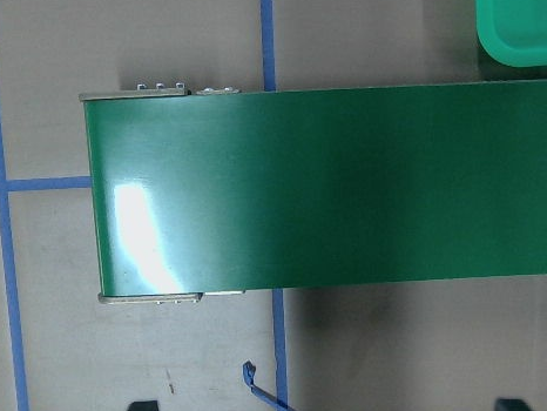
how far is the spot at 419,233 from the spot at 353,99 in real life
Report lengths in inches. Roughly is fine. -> They're about 4 in apart.
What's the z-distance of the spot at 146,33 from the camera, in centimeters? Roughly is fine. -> It's about 47 cm away.
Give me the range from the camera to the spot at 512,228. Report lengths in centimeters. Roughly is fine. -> I'd say 41 cm.
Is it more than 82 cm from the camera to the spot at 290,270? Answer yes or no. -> No
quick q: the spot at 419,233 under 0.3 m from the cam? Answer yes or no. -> No
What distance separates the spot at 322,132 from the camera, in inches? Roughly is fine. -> 16 in.
